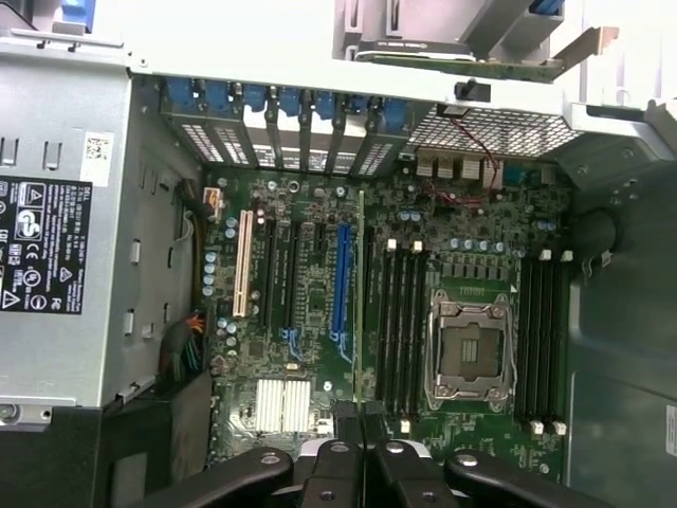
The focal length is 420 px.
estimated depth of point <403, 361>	0.354 m.
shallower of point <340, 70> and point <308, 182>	Point <340, 70>.
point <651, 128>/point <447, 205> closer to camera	Point <651, 128>.
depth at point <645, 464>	0.280 m.
